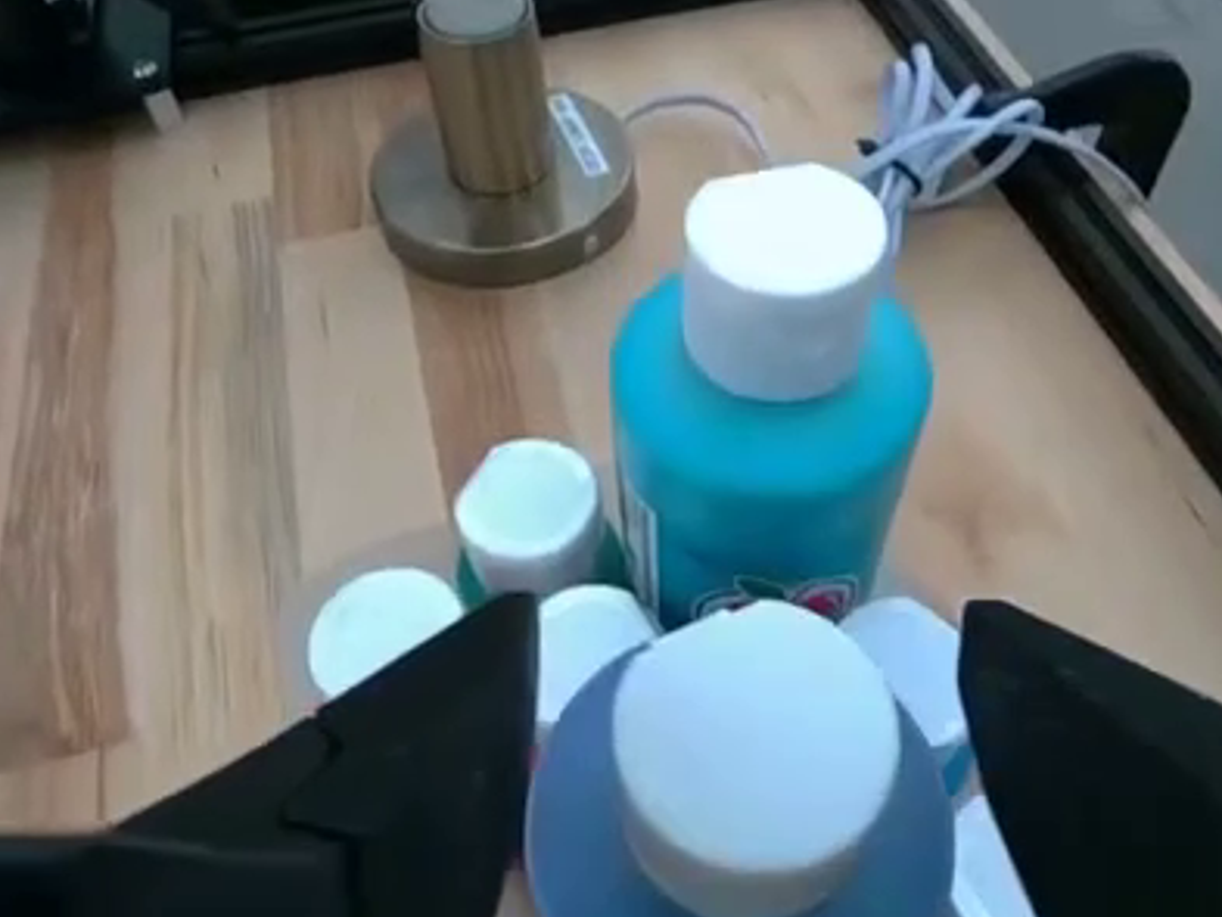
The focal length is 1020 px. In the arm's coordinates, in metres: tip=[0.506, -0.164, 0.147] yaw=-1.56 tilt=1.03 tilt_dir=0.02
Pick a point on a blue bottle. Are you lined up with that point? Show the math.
Blue bottle: at (735, 815)
Where the gripper would land, going straight down: (759, 638)
Gap right in the picture ≈ -0.003 m
Gap up in the picture ≈ -0.021 m
Picture right, in the arm's axes = (cos(yaw), sin(yaw)) = (cos(-1.56), sin(-1.56)) = (0.011, -1.000)
Picture up, in the arm's axes = (-sin(yaw), cos(yaw)) = (1.000, 0.011)
Move = gap right × picture right + gap up × picture up = -0.003 × (0.011, -1.000) + (-0.021) × (1.000, 0.011) = (-0.021, 0.003) m
New position = tip + move = (0.506, -0.164) + (-0.021, 0.003) = (0.485, -0.161) m
Length of the move = √((-0.021)² + 0.003²) = 0.021 m
Lined up (within 0.02 m)? 0.021 ≥ 0.02, so no
